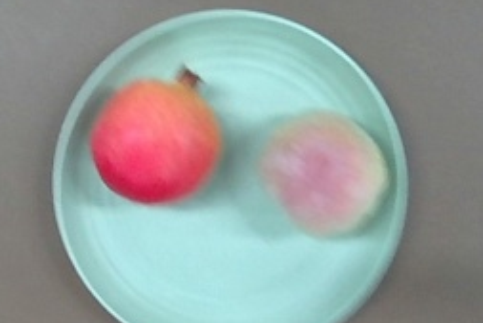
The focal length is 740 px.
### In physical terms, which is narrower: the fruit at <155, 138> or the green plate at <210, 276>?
fruit

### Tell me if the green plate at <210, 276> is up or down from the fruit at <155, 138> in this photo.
down

